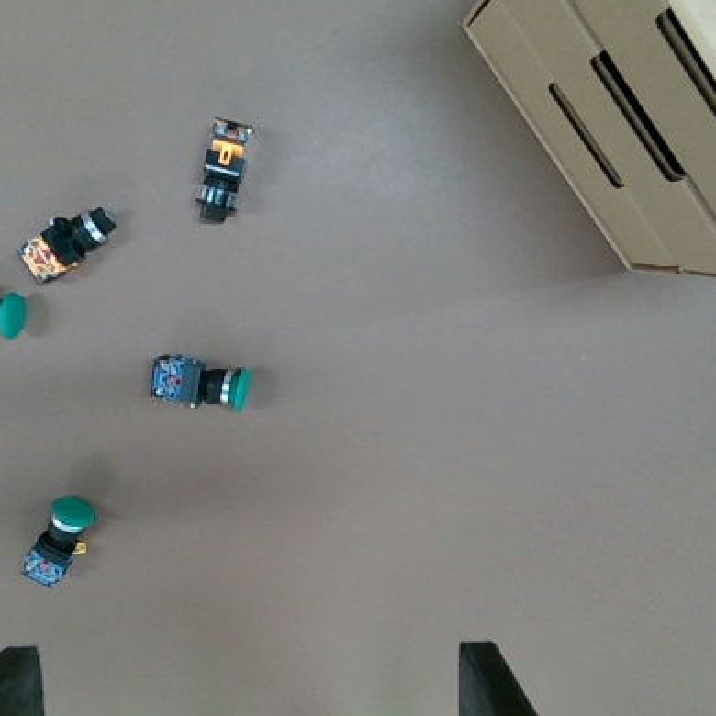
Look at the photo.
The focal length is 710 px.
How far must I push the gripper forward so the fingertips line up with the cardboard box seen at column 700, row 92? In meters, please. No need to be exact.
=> About 0.21 meters, forward only.
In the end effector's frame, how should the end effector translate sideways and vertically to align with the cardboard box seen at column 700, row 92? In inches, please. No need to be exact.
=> It's 8 inches right and 7 inches up in the gripper's frame.
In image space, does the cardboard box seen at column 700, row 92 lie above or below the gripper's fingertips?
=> In the picture, the cardboard box seen at column 700, row 92 is above the gripper's fingertips.
